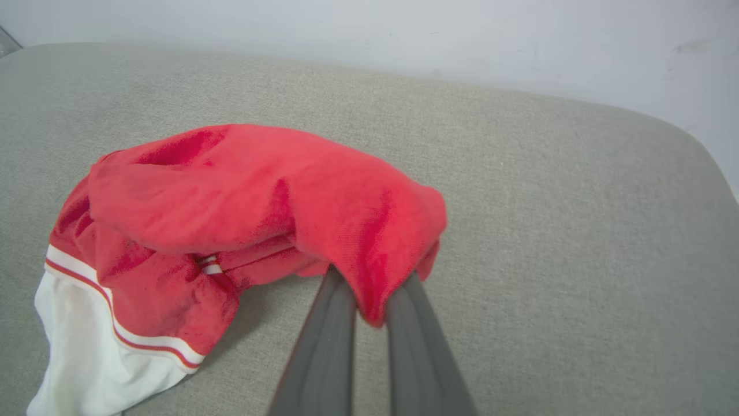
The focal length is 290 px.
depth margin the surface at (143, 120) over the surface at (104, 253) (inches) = 6
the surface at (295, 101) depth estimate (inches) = 13
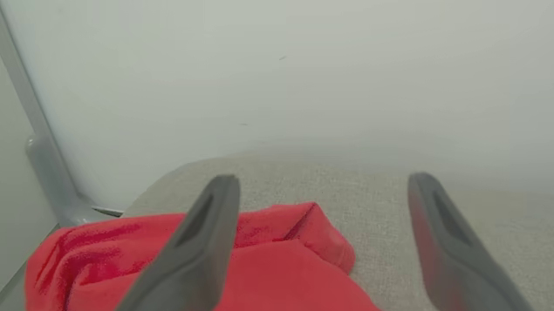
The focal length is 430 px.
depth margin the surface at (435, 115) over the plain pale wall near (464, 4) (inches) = 4
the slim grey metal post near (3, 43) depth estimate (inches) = 25
